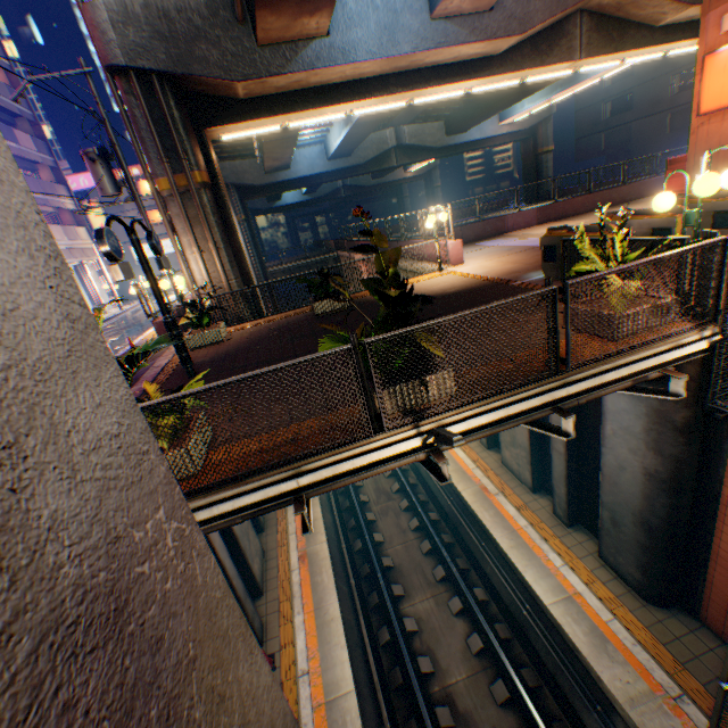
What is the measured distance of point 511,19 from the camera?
467 inches

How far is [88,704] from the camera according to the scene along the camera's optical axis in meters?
1.19

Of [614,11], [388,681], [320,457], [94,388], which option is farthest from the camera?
[614,11]

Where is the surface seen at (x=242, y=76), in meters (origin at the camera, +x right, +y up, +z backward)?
(-3.54, 8.40, -10.65)

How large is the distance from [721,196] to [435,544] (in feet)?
38.3

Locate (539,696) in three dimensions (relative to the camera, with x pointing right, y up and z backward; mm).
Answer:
(3697, -6998, -7656)

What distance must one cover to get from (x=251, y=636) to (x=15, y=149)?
34.7 m

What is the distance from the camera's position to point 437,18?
11477mm

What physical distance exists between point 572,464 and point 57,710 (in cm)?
1015

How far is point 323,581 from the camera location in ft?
32.3

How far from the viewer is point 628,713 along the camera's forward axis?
6254 mm

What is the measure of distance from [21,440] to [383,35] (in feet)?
47.4

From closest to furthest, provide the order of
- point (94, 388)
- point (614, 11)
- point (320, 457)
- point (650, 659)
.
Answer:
point (94, 388) → point (320, 457) → point (650, 659) → point (614, 11)

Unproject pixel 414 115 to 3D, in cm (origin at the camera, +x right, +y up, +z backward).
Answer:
(423, 2076, -3041)

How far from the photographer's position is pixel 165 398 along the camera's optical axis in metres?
3.58

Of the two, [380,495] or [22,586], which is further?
[380,495]

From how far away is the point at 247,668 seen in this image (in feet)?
8.34

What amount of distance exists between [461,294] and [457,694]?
30.8 ft

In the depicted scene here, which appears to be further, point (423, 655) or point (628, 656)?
point (423, 655)

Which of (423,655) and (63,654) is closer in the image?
(63,654)

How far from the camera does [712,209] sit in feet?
27.8

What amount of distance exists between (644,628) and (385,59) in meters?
16.2

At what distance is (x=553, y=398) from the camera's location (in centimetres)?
482
